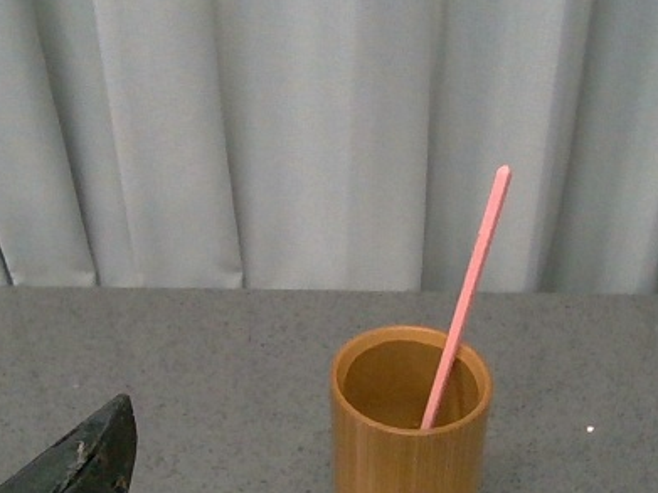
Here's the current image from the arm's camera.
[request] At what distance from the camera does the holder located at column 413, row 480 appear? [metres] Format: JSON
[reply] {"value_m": 0.319}
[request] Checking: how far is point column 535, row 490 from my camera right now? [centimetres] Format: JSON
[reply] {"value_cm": 43.0}
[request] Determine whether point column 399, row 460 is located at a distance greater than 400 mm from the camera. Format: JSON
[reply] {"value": false}
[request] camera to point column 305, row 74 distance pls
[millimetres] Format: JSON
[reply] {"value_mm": 548}
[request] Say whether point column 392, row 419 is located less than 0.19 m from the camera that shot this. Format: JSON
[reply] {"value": false}
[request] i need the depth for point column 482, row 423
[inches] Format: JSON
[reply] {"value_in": 12.7}
